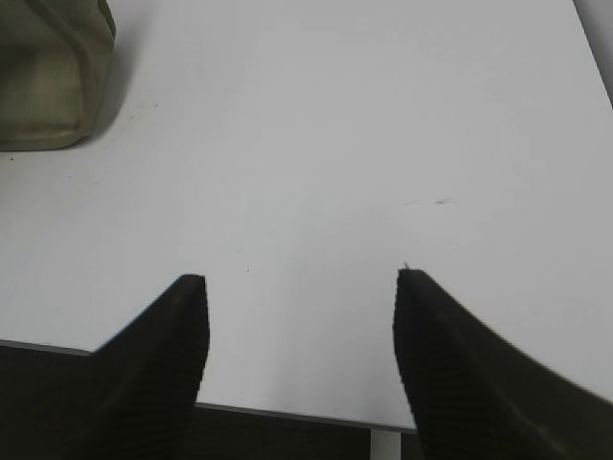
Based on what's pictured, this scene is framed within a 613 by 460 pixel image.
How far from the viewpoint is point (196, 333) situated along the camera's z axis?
0.348 ft

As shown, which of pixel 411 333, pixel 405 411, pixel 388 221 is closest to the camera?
pixel 411 333

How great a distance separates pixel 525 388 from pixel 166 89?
433mm

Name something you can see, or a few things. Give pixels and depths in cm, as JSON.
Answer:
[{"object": "bag", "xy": [53, 67], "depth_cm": 37.3}]

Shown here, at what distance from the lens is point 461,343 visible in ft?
0.275

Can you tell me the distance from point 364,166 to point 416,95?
0.097 m

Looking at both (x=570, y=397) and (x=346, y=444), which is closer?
(x=570, y=397)

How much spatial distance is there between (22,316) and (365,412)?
0.239 metres

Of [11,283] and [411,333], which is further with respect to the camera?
[11,283]

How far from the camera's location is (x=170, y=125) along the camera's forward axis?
420 millimetres

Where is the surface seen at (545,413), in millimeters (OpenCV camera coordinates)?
(32, 27, 64)

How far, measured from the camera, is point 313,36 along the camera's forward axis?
482 millimetres

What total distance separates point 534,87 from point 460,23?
11.0cm

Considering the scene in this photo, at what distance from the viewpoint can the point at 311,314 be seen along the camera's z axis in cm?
31.6

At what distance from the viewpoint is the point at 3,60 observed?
0.359 m

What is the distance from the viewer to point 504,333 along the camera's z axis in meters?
0.308

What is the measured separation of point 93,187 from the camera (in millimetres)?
384

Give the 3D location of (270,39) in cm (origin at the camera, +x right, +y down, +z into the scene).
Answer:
(-3.9, -17.6, 48.1)
